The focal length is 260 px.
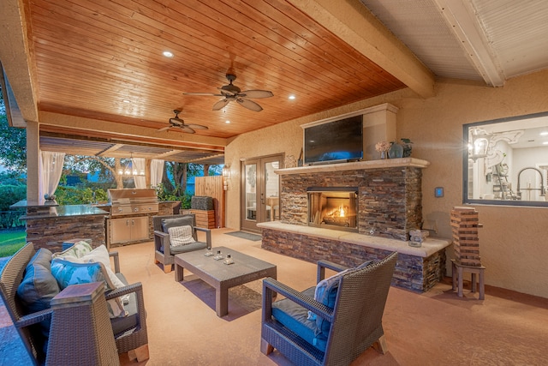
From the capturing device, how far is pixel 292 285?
11.6 feet

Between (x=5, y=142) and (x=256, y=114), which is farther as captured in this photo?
(x=5, y=142)

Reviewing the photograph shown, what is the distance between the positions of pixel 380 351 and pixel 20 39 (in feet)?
13.1

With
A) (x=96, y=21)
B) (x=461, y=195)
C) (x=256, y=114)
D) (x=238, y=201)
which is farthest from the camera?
(x=238, y=201)

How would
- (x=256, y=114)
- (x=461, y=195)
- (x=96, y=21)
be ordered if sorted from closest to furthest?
(x=96, y=21), (x=461, y=195), (x=256, y=114)

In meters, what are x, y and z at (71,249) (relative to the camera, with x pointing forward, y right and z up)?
(2.36, -1.87, -0.61)

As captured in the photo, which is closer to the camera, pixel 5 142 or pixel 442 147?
pixel 442 147

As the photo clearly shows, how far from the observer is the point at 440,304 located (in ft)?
9.80

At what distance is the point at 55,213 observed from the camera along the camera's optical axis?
426 cm

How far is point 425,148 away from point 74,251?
15.6 feet

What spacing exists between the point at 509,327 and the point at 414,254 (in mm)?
1049

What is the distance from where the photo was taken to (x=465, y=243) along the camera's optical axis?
3.22 m

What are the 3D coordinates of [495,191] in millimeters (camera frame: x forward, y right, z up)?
(3730, 3237, -125)

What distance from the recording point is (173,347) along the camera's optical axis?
2.22 meters

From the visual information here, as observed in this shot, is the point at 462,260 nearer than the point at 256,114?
Yes

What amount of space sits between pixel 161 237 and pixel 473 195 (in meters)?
4.84

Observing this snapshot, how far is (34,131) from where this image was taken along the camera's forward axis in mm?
4688

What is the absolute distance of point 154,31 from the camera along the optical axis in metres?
2.62

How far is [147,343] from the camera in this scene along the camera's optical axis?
207 cm

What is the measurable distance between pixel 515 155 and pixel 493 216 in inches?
45.7

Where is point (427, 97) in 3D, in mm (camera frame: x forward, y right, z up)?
(3998, 2409, 1342)

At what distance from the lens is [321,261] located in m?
2.63

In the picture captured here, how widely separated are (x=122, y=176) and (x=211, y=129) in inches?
213
